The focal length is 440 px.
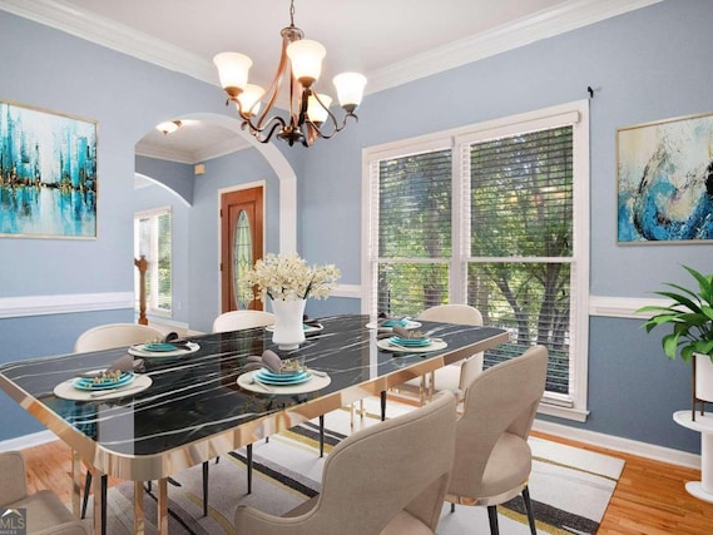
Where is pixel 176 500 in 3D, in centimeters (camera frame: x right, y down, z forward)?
(-89, 115, 213)

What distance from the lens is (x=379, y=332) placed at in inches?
84.8

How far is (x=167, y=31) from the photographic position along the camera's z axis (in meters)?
3.14

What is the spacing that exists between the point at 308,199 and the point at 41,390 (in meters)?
3.50

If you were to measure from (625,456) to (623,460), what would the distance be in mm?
72

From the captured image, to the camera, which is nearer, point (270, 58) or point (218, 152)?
point (270, 58)

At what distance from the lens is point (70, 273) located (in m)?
2.95

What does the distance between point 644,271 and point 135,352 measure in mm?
2788

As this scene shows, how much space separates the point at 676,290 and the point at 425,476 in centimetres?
234

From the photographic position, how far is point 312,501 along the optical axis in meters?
1.19

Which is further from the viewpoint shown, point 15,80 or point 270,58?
point 270,58

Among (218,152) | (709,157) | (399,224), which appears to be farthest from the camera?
(218,152)

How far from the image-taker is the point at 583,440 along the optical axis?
288 cm

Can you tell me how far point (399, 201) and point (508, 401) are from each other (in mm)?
2719

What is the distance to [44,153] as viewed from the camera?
2786 millimetres

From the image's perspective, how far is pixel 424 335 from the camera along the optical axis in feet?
6.43

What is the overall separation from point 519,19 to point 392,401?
3.01 meters

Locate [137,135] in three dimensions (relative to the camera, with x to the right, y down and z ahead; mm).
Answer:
(-1664, -997, 3275)

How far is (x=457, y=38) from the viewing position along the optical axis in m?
3.26

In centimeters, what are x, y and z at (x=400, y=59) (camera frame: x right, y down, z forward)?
(36, -171, 360)

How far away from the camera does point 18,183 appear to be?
106 inches

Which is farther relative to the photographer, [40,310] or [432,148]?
[432,148]

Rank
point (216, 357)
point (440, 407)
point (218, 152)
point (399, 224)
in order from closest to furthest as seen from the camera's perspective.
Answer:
1. point (440, 407)
2. point (216, 357)
3. point (399, 224)
4. point (218, 152)
